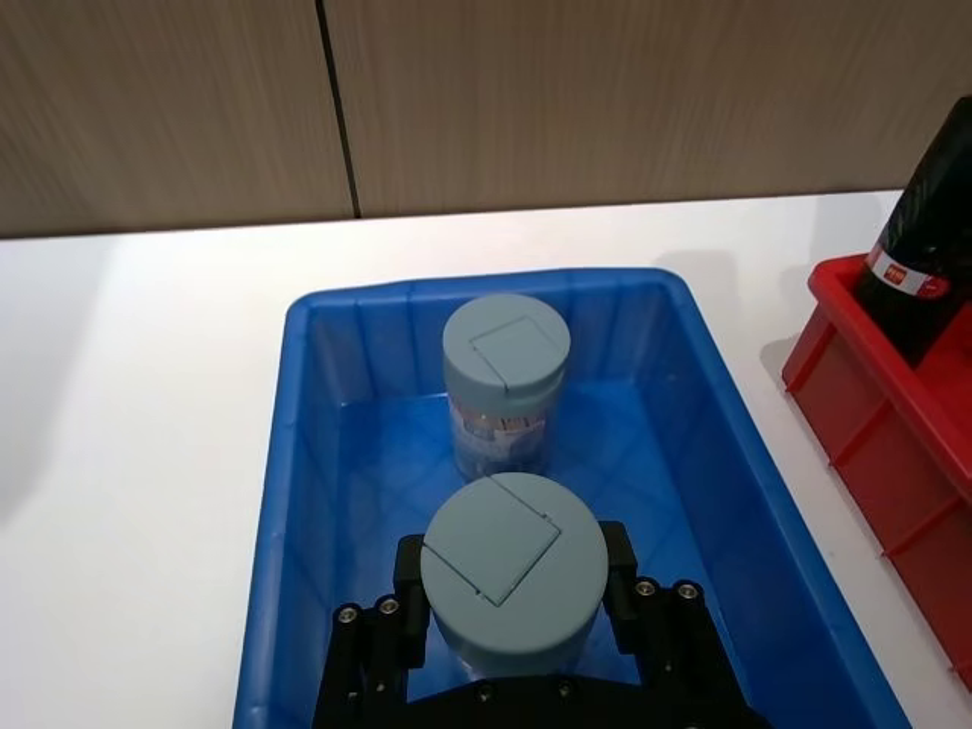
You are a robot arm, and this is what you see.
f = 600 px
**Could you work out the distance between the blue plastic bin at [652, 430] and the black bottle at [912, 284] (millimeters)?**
124 mm

